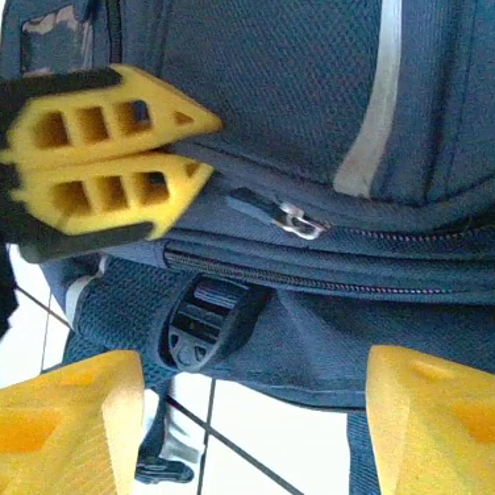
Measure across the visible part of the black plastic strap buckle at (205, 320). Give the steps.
Real size ≈ 3.0 cm
Opposite edges: (175, 306), (246, 340)
Size in pixels = √((246 - 175)² + (340 - 306)²) = 79 px
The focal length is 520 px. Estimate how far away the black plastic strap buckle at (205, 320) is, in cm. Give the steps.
Depth = focal length × real size / size in pixels = 520 × 3.0 / 79 = 19.7 cm
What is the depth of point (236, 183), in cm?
16.6
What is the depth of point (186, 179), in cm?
16.2
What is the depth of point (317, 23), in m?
0.145
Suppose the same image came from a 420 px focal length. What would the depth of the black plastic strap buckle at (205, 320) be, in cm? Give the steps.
Depth = focal length × real size / size in pixels = 420 × 3.0 / 79 = 15.9 cm
